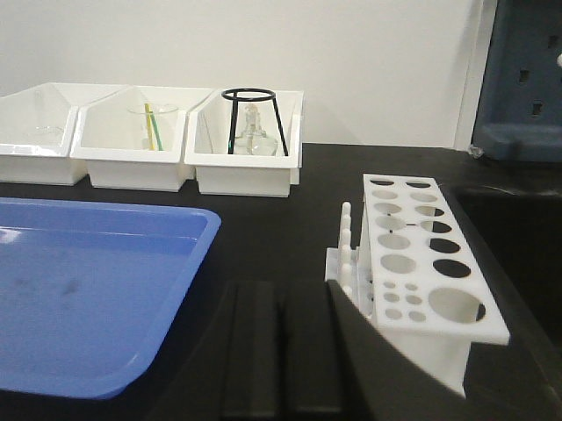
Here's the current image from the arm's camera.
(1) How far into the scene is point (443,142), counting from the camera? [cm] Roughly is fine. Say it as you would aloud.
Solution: Eighty-four centimetres
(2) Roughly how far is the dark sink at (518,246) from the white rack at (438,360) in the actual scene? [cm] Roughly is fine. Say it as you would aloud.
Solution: Forty-seven centimetres
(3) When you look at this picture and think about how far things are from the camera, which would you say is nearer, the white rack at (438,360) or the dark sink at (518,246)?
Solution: The white rack
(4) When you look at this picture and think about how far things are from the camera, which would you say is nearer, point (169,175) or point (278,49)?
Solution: Point (169,175)
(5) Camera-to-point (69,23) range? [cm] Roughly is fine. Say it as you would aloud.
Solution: Eighty-one centimetres
